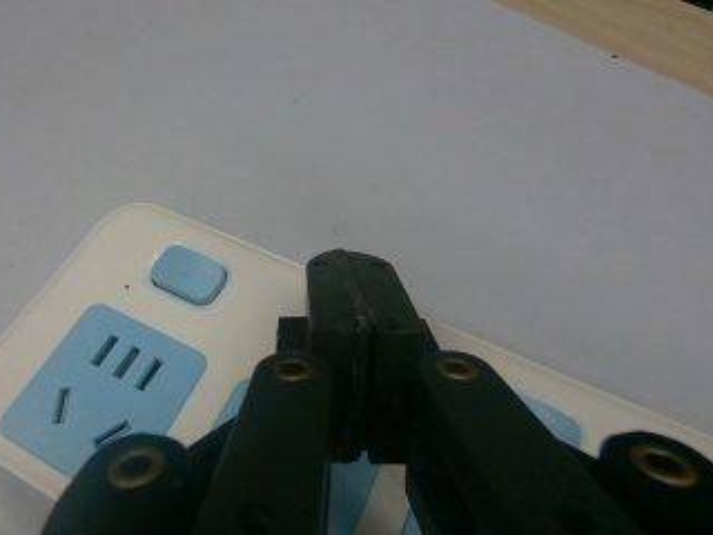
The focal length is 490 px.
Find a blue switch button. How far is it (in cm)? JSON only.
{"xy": [190, 275], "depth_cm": 11.8}
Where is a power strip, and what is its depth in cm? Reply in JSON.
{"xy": [128, 353], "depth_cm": 11.0}
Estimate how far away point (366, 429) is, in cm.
8.0
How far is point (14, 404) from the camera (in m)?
0.104
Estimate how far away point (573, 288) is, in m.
0.148
